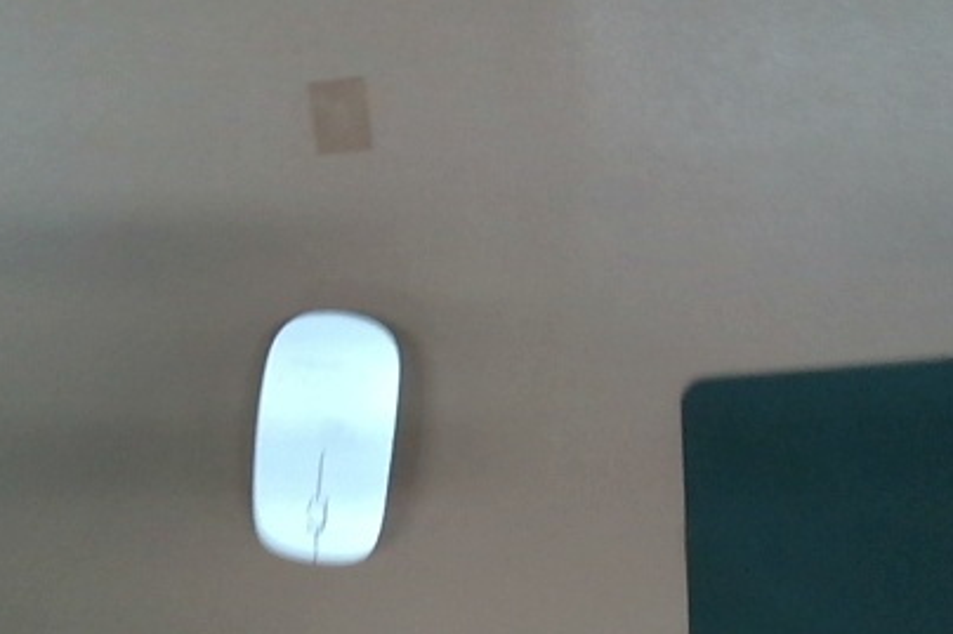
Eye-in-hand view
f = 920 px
the mouse seen at (326,404) tip-to-tip length: 11.4 cm
width (the mouse seen at (326,404)): 5.9 cm
